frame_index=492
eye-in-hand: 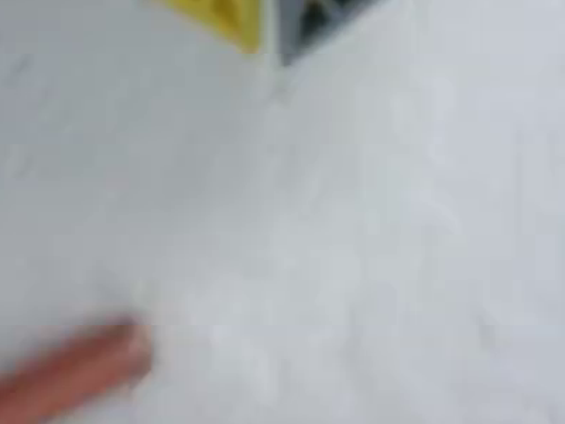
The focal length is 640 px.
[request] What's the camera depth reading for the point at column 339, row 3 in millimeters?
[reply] 90 mm
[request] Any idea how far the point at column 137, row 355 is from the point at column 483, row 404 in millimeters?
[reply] 94 mm
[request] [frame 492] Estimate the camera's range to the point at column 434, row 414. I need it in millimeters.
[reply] 173 mm
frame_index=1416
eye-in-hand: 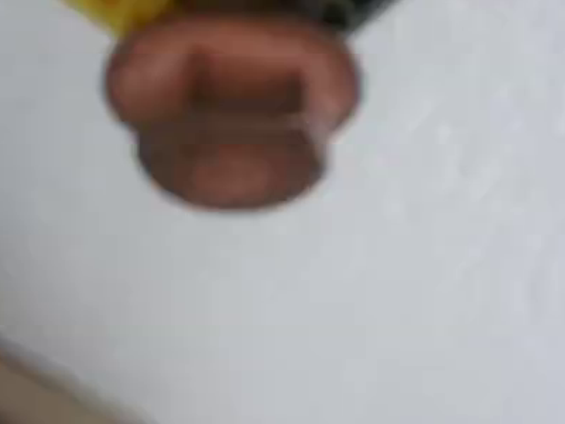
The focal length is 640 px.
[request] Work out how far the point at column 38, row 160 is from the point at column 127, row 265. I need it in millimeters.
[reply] 53 mm
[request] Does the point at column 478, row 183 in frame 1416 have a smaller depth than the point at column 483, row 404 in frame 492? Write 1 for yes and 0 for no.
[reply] 0
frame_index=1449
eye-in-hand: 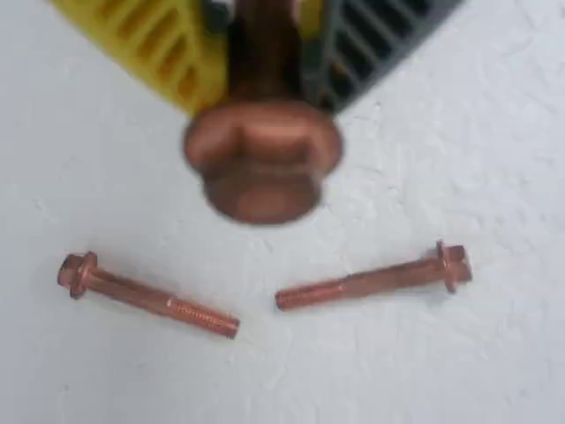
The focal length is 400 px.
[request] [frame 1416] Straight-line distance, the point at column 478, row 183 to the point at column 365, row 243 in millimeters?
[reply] 51 mm
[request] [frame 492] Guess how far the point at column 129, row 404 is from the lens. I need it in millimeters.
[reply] 177 mm
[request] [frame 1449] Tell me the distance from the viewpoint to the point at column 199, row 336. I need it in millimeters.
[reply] 291 mm
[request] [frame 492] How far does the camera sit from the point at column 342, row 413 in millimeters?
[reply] 174 mm
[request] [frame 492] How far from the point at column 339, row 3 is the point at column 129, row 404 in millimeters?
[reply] 130 mm
